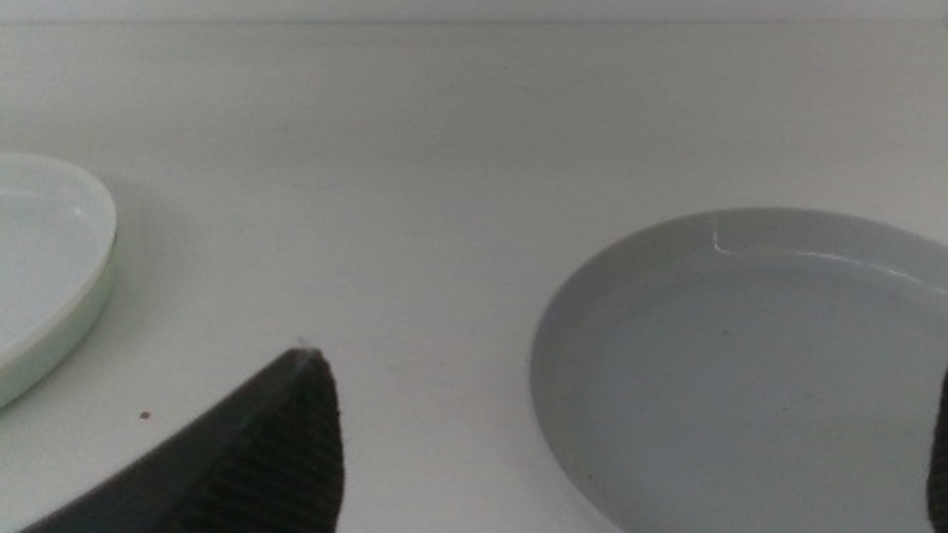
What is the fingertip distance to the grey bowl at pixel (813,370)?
roughly 249 mm
